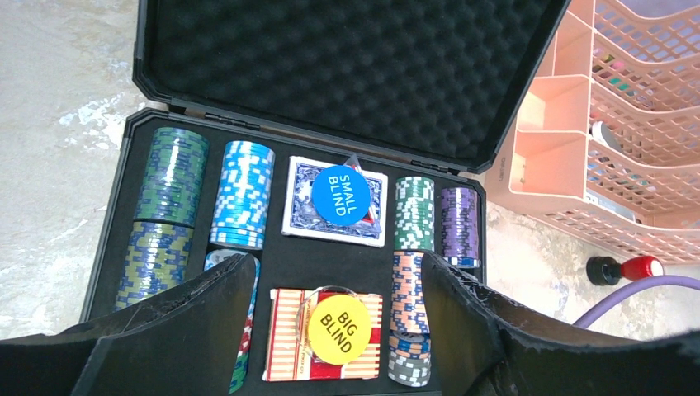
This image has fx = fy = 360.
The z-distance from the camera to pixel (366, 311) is 10.8 inches.
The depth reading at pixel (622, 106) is 17.8 inches.
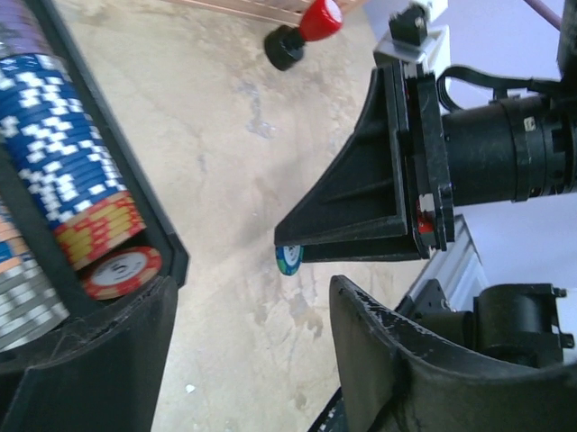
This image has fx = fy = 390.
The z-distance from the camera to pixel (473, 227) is 26.5 inches.
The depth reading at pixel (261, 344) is 11.8 inches.
